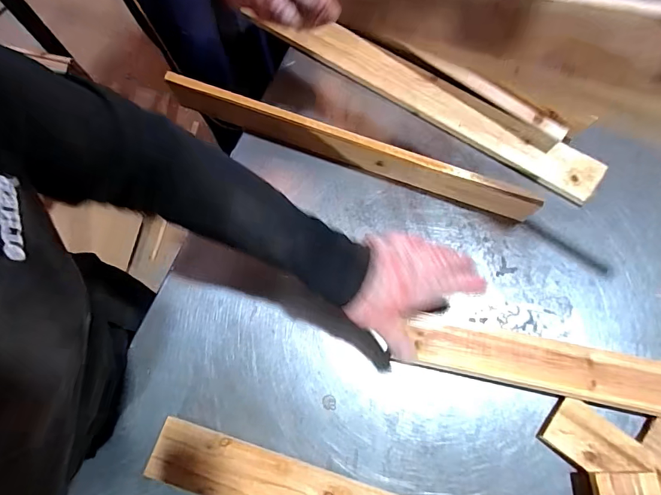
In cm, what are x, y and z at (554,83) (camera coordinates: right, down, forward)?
(19.2, -14.1, 36.1)

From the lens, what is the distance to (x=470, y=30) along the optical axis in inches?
14.06

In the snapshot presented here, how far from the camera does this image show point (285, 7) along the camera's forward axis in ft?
1.446

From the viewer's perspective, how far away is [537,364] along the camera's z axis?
0.468m

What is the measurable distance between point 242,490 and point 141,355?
0.192 m

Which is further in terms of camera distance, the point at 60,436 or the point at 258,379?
the point at 258,379

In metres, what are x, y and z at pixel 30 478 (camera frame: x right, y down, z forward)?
(-0.144, 0.112, 0.203)

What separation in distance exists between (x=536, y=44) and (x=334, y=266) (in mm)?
248

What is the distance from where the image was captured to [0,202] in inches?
8.14

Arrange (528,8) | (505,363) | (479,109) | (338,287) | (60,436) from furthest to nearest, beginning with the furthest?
(479,109) → (505,363) → (338,287) → (528,8) → (60,436)

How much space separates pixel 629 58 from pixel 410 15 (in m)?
0.180

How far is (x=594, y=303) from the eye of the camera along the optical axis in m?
0.508

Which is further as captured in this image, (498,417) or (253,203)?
(498,417)

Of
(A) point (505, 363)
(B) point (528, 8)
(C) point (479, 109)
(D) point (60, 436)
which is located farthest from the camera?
(C) point (479, 109)

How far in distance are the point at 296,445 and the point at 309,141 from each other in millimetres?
384

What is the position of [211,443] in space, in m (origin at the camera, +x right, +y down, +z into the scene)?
(-0.125, 0.206, 0.442)

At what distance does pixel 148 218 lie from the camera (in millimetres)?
1237

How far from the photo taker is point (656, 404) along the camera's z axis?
446 mm

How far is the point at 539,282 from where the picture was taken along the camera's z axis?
1.708ft

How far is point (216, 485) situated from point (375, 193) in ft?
1.255

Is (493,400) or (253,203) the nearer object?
(253,203)

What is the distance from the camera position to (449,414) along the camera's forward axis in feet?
1.574

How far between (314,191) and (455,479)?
378 mm
